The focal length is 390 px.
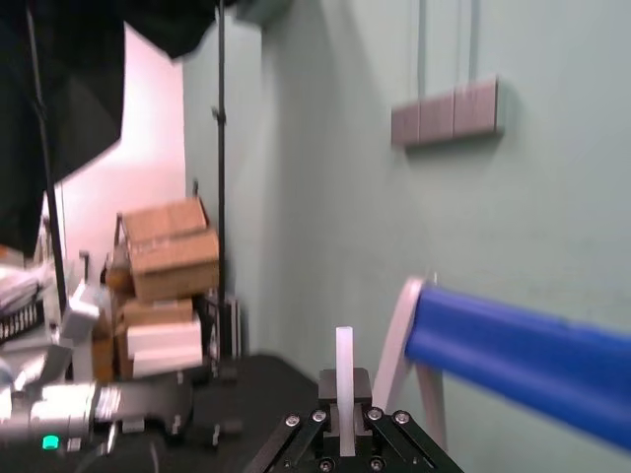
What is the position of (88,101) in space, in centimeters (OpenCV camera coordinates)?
(-68.5, -42.1, 114.0)

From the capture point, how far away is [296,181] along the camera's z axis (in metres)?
1.337

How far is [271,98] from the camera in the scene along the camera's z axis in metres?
1.455

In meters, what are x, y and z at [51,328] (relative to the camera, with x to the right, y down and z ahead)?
(-0.803, 0.258, 1.153)

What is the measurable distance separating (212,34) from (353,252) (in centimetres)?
155.2

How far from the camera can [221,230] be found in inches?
47.92

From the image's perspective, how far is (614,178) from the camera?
1.830ft

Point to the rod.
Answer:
[344, 379]

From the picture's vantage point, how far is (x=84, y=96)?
44.78 inches

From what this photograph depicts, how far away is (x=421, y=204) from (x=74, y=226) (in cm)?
224.9

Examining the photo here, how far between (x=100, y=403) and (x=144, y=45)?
257.2 cm

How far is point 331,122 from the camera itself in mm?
1142

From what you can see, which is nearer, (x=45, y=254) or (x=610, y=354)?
(x=610, y=354)

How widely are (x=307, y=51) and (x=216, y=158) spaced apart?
96.8 centimetres

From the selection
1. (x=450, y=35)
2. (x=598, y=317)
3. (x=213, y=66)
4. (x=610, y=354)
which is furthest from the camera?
(x=213, y=66)

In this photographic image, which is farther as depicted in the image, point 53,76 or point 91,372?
point 91,372

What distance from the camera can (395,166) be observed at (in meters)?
0.929

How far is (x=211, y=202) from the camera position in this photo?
214.6 cm
